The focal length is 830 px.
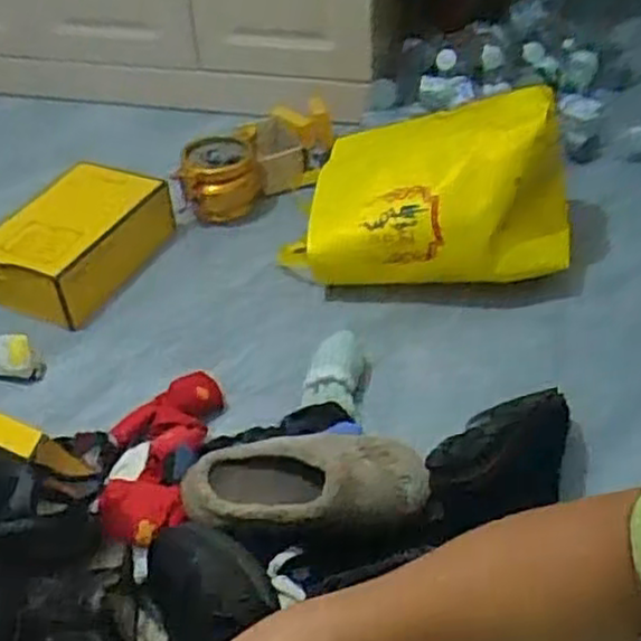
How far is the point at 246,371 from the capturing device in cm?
116.1

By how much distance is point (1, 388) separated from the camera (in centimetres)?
114.4

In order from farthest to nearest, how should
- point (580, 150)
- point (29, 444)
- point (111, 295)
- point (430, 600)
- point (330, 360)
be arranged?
point (580, 150)
point (111, 295)
point (330, 360)
point (29, 444)
point (430, 600)

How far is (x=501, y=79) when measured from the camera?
1.628 m

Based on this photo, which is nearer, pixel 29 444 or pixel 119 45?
pixel 29 444

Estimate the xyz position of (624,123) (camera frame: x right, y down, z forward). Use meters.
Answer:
(0.566, -0.366, 1.543)

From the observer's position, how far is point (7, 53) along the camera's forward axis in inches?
70.41

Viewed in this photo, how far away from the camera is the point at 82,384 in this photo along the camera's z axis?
1179mm

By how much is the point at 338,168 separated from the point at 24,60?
3.037 feet

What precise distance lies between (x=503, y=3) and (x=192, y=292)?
3.019 feet

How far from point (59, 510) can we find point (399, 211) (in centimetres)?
60.1

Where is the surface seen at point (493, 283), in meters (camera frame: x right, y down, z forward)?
(0.255, -0.054, 1.225)

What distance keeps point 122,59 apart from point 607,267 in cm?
108.9

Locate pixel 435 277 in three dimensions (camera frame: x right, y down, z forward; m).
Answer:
(0.168, -0.062, 1.210)

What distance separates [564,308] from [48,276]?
759 millimetres

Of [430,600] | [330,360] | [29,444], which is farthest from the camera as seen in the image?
[330,360]

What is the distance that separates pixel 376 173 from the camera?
1.191m

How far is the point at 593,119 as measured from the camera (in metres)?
1.546

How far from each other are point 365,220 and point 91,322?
0.445 meters

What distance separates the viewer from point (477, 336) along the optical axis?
1.186 m

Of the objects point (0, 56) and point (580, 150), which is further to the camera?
point (0, 56)

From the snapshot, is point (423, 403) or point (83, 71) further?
point (83, 71)

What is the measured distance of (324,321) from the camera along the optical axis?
3.998 ft
